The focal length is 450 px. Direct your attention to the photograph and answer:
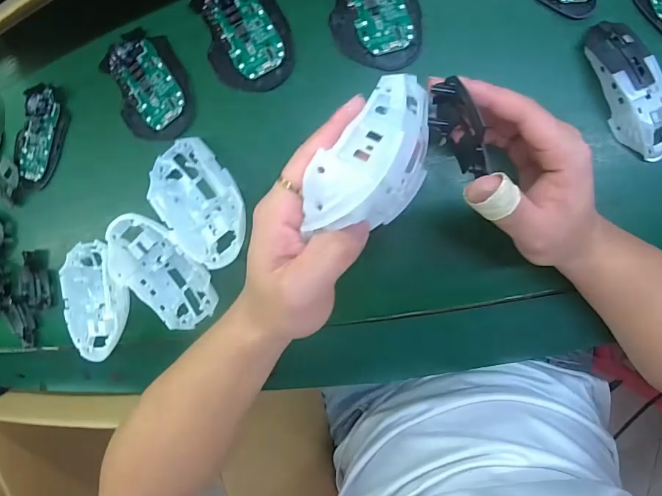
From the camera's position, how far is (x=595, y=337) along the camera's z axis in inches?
13.29

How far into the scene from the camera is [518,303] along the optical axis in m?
0.356

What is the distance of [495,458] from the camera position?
309mm

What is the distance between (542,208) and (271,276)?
161 millimetres

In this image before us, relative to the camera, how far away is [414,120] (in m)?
0.247

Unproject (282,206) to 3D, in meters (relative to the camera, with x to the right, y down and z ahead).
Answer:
(-0.027, -0.023, 0.252)

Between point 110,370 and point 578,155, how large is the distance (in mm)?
457

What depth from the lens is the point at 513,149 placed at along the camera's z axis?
291 millimetres

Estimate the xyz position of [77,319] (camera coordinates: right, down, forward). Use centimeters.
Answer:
(-24.8, 7.2, 39.1)

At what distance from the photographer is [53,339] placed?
445 mm

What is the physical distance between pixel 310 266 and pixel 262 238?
0.035 meters

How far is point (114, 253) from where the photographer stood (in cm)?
36.6

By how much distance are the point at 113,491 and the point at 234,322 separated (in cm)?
17.5

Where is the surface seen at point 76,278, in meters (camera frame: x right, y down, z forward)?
(-0.249, 0.030, 0.393)

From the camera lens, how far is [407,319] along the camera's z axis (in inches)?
14.84

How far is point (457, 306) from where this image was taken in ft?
1.188

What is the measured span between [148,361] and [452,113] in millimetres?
362
